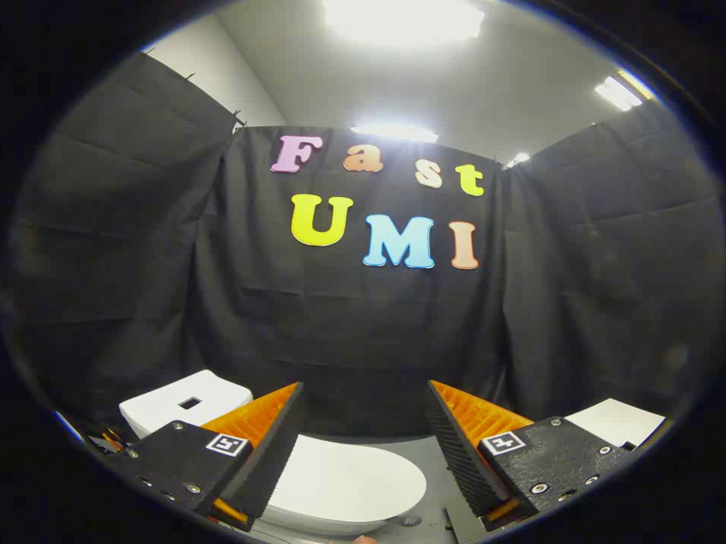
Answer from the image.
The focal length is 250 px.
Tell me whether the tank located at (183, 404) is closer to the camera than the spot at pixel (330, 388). Yes.
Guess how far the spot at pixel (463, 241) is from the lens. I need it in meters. Around 1.3 m.
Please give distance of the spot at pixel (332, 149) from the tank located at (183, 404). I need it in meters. Around 1.6 m.
